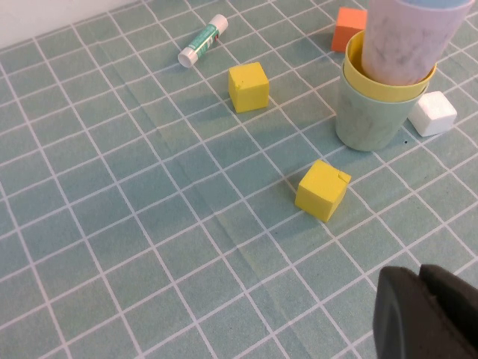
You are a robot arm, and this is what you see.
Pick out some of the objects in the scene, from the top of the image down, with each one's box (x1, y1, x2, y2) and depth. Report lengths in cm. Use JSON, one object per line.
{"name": "pink cup", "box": [362, 0, 475, 85], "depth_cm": 34.0}
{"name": "orange cube", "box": [332, 7, 367, 52], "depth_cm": 52.4}
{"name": "glue stick", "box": [178, 14, 228, 68], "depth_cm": 53.8}
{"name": "yellow cup", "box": [344, 31, 436, 102], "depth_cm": 39.0}
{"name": "yellow cube", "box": [229, 62, 269, 113], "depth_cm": 46.5}
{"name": "green cup", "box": [335, 67, 426, 151], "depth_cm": 41.3}
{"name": "white cube", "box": [409, 91, 457, 137], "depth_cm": 45.9}
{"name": "yellow cube", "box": [295, 160, 351, 222], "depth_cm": 39.9}

